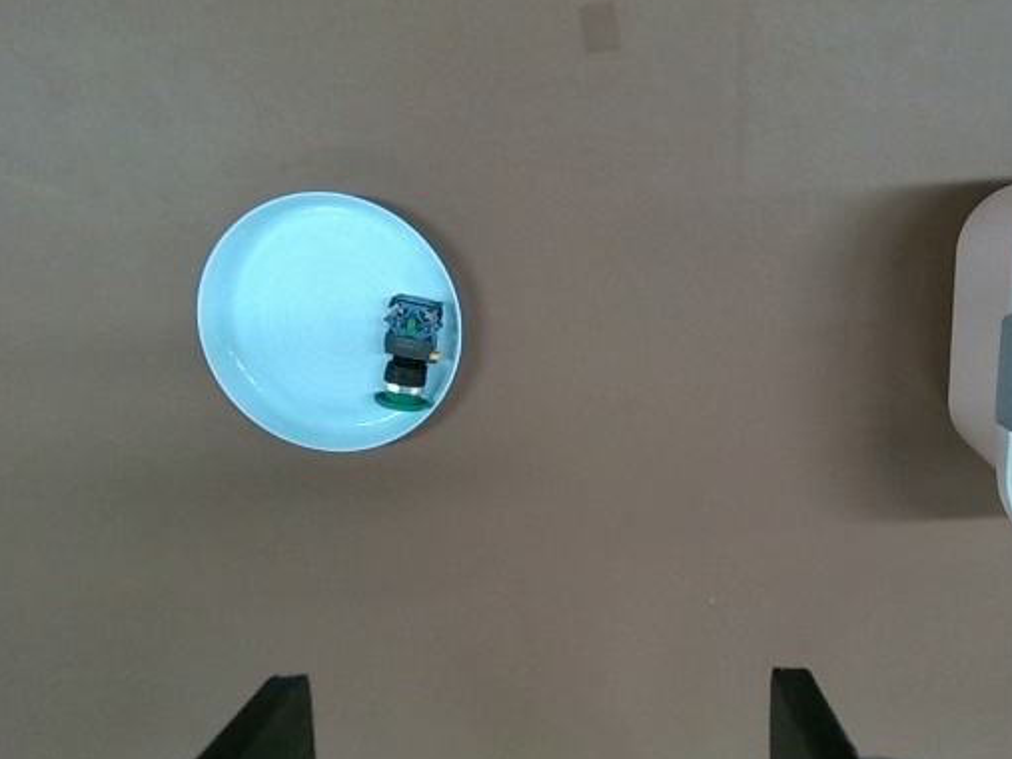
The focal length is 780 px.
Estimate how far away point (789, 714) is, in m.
0.132
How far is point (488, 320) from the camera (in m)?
0.561
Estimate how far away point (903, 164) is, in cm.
53.5
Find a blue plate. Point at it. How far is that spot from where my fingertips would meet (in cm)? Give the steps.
Where the fingertips would meet: at (546, 684), depth ≈ 16.4 cm
Blue plate: at (298, 284), depth ≈ 55.0 cm
Forward = object depth - fingertip depth = 55.0 - 16.4 = 38.6 cm
Right of the fingertips ≈ -20.1 cm
Down from the fingertips ≈ -13.9 cm
Distance = sqrt(forward^2 + right^2 + down^2) = sqrt(38.6^2 + (-20.1)^2 + (-13.9)^2) = 45.7 cm
